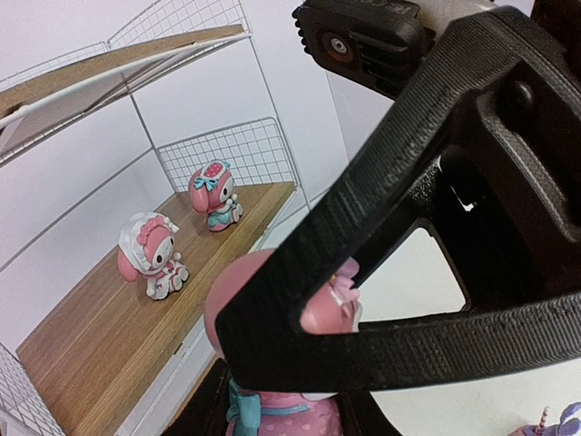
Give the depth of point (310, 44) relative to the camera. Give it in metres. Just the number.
0.116

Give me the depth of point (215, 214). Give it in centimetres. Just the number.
26.7

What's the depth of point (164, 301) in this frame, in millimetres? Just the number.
212

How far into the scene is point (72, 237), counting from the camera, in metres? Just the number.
0.444

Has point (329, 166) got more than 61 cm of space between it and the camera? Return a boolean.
True

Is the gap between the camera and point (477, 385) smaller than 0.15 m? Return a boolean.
False

